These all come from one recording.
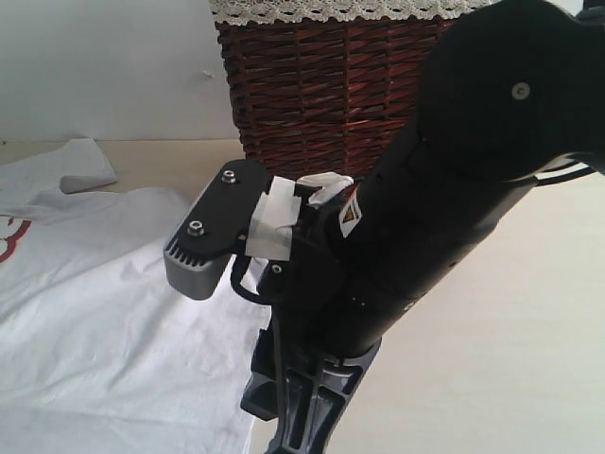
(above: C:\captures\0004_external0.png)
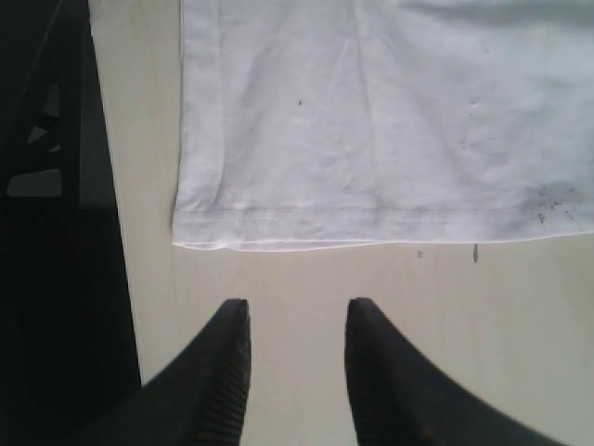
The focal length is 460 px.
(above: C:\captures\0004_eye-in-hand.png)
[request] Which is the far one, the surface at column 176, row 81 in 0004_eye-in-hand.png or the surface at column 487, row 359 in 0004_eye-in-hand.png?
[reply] the surface at column 176, row 81 in 0004_eye-in-hand.png
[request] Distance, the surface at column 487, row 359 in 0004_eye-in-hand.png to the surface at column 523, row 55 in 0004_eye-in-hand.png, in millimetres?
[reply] 187 mm
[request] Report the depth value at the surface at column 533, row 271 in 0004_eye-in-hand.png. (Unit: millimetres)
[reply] 272 mm
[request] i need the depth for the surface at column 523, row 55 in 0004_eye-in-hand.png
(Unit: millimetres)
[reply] 290 mm
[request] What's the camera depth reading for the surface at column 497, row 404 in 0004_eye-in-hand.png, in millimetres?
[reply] 264 mm
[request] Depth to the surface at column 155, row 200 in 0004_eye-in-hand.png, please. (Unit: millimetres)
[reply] 303 mm
